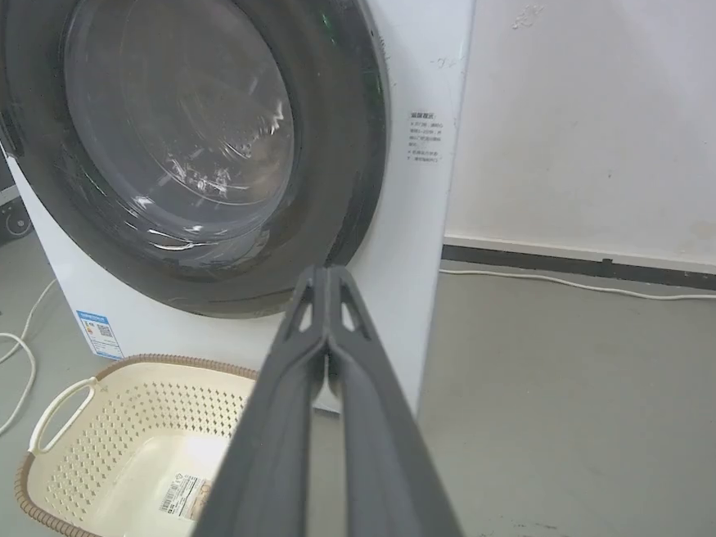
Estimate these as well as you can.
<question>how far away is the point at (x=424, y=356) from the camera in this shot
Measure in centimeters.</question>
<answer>53.7</answer>
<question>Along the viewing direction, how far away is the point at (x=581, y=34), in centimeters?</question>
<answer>76.4</answer>
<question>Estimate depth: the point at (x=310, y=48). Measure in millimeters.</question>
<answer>331</answer>
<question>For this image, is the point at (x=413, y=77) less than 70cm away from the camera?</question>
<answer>Yes.</answer>
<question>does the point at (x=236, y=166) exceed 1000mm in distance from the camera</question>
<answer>No.</answer>
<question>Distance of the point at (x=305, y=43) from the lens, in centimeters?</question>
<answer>33.1</answer>
